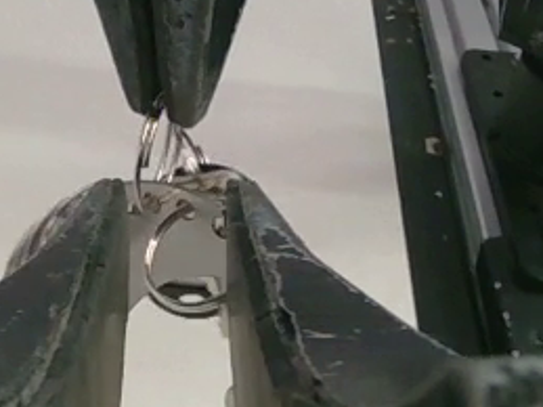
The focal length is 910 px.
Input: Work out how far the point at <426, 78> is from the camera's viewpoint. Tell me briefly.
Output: The point at <426, 78> sits about 587mm away.
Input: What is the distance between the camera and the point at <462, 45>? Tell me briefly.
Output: 605mm from the camera.
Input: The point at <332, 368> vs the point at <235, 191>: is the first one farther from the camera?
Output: no
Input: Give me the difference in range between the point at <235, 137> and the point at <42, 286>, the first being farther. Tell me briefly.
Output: The point at <235, 137> sits 416mm further back.
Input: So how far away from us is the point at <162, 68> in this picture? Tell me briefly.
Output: It's roughly 145mm from the lens.
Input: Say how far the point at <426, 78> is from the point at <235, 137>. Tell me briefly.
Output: It's about 147mm.
